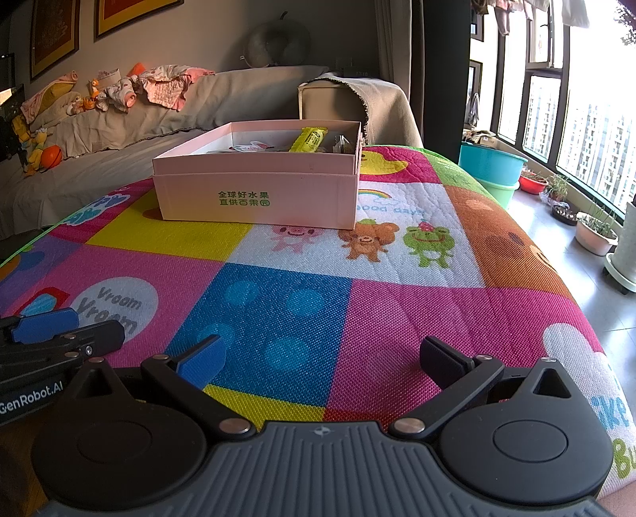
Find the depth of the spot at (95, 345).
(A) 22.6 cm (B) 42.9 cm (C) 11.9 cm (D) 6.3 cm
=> (C) 11.9 cm
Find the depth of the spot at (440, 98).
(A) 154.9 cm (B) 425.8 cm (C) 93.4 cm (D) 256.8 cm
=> (C) 93.4 cm
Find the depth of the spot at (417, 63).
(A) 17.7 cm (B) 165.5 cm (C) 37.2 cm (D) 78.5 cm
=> (D) 78.5 cm
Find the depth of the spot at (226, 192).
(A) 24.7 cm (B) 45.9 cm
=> (A) 24.7 cm
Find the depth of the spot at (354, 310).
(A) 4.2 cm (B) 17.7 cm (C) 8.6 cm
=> (B) 17.7 cm
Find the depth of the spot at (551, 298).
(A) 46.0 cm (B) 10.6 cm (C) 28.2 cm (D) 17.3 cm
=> (D) 17.3 cm
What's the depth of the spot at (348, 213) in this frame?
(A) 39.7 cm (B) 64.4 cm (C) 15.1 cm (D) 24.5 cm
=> (D) 24.5 cm
